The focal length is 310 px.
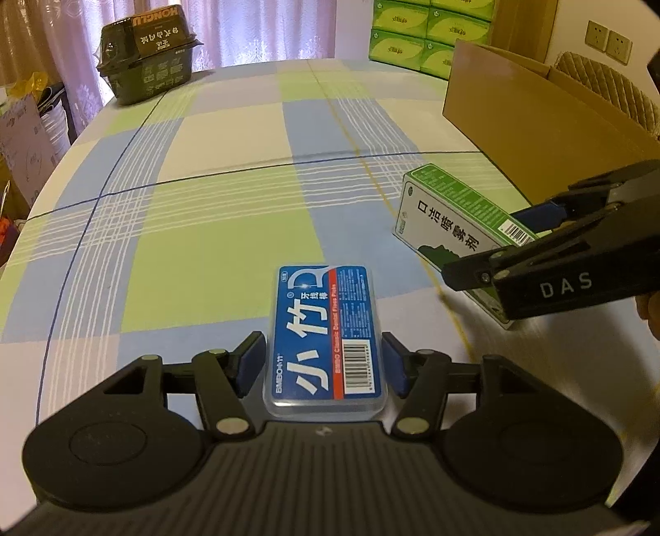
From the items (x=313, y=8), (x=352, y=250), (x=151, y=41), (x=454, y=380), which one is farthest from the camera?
(x=313, y=8)

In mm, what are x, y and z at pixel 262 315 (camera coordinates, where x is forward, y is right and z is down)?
(186, -38, 32)

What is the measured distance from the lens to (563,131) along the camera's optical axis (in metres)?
0.200

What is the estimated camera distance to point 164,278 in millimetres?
202

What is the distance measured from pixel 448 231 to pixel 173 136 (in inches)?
13.81

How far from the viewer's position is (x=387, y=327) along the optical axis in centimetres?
18.3

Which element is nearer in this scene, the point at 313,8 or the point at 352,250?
the point at 352,250

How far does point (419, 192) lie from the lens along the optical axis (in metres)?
0.186

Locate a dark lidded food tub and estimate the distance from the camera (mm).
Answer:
(149, 57), 381 mm

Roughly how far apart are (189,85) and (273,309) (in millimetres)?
552

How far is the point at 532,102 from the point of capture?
0.228m

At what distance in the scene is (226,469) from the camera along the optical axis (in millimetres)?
46

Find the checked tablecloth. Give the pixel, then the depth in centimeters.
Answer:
(206, 215), 24.7 centimeters

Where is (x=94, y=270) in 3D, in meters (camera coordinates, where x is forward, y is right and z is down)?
(0.203, -0.189, 0.005)

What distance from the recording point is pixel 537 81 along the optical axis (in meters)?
0.209

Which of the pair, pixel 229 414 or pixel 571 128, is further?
pixel 571 128

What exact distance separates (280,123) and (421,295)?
282 mm

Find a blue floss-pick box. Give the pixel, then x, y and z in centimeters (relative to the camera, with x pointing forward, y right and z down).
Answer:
(325, 330), at (13.7, 0.1, 3.0)

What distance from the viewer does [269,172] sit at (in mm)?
288

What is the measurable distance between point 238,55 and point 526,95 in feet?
4.676

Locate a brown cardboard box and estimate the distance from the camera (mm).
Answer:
(515, 123), 263 mm
